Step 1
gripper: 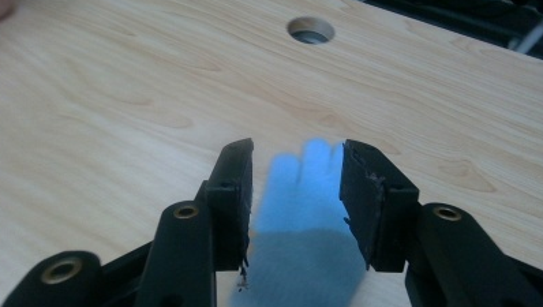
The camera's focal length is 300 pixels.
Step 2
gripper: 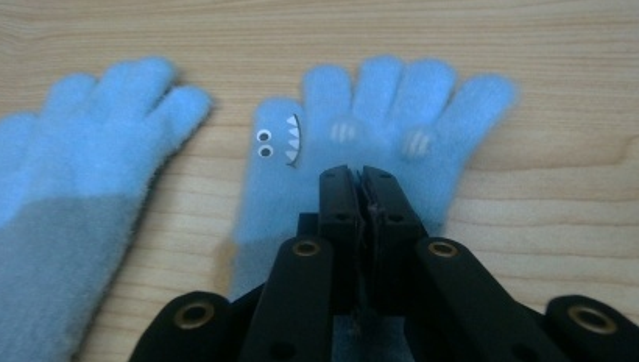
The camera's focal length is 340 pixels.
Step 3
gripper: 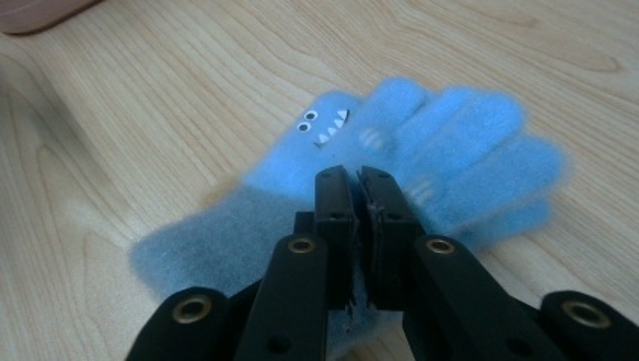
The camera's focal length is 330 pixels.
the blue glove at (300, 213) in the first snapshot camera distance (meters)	0.177
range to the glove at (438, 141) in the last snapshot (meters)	0.102
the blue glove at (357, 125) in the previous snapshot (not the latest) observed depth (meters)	0.114
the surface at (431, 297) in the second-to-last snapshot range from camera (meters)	0.062
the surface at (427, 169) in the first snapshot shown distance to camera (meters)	0.213
